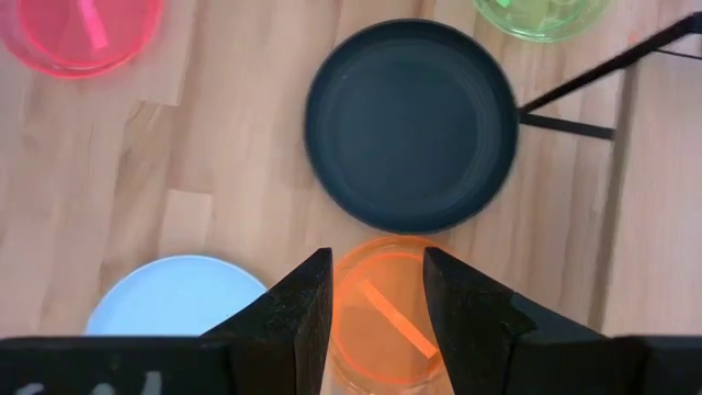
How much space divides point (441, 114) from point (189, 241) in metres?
0.269

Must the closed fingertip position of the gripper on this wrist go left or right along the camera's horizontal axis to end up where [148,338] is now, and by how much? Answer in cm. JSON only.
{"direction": "left", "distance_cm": 3.0}

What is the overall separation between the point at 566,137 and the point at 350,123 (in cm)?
21.9

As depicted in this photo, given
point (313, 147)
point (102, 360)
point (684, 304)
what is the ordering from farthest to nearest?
point (313, 147), point (684, 304), point (102, 360)

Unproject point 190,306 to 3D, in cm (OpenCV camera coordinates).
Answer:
(-14.6, 9.8, 32.7)

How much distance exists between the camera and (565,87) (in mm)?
271

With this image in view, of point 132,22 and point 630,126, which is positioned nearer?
point 630,126

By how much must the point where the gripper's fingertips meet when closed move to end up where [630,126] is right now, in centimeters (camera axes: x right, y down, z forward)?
(15.3, -6.1, 9.6)

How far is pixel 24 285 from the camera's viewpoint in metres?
0.327

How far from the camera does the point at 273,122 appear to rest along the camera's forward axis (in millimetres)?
344

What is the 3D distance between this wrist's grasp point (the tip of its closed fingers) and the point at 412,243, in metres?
0.241

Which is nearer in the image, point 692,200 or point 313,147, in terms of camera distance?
point 692,200

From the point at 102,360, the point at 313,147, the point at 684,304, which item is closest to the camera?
the point at 102,360

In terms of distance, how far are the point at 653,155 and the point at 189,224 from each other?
356 millimetres

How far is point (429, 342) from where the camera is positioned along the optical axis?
34.2 centimetres

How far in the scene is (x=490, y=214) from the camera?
34.9 centimetres

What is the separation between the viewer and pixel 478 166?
0.338 meters

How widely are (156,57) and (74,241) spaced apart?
19.1cm

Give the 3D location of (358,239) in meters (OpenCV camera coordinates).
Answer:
(0.009, 0.038, 0.343)

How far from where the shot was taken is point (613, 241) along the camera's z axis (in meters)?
0.202

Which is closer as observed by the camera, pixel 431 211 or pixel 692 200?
pixel 692 200

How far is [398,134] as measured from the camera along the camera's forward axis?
0.341 meters

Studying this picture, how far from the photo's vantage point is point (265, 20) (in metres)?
0.348

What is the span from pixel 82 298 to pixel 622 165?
1.445 feet

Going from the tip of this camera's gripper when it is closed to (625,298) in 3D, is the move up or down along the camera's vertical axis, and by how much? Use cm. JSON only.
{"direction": "down", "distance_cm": 3.7}

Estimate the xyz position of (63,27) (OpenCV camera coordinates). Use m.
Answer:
(-0.273, -0.165, 0.337)

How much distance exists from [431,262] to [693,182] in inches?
8.13
